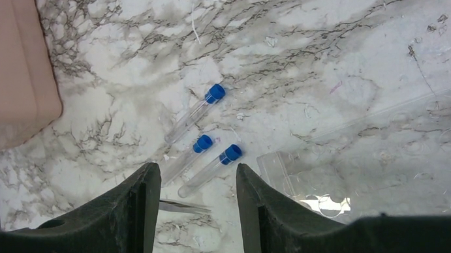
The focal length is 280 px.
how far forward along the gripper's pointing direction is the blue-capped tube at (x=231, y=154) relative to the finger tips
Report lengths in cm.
About 6.7 cm

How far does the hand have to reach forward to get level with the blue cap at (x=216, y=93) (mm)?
About 113 mm

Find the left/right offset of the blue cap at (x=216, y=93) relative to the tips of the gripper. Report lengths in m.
Right by 0.014 m

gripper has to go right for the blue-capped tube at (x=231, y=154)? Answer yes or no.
Yes

